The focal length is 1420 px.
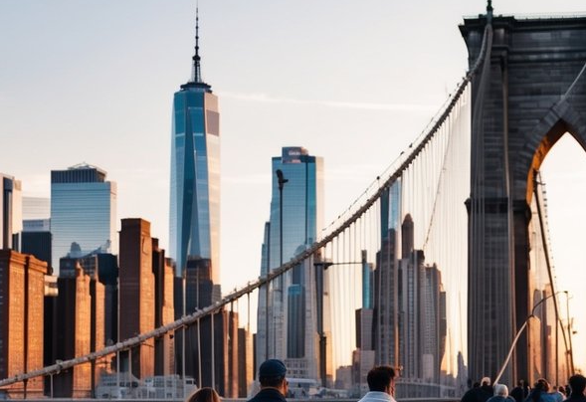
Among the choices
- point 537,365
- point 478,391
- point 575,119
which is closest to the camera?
point 478,391

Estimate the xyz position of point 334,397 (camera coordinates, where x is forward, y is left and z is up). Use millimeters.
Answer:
(53321, -1574, -7411)

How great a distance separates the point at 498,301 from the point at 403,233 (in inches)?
176

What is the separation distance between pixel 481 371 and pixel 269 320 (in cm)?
1433

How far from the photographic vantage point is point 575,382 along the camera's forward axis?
11.8 meters

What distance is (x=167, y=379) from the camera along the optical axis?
2165 inches

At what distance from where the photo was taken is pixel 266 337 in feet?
120

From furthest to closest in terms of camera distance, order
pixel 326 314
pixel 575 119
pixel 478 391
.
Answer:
pixel 575 119
pixel 326 314
pixel 478 391

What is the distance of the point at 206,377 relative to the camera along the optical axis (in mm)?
58103

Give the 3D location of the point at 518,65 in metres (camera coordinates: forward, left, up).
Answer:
(55.60, -8.82, 5.29)

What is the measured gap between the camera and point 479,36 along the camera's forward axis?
55196mm

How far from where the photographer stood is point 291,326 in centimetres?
6762

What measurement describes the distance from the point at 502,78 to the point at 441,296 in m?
10.8

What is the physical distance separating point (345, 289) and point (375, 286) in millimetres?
1568

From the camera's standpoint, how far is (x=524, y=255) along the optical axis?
56.8 meters

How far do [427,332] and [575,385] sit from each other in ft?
141

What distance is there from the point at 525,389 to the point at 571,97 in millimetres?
22014

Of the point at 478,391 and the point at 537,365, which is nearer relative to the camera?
the point at 478,391

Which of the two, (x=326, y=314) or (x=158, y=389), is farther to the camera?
(x=158, y=389)

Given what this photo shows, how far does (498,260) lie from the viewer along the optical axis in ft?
173

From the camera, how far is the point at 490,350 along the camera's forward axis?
51.3 m

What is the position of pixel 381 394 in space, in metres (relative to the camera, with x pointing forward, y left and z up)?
(7.82, -0.49, -1.07)

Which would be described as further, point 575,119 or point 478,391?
point 575,119
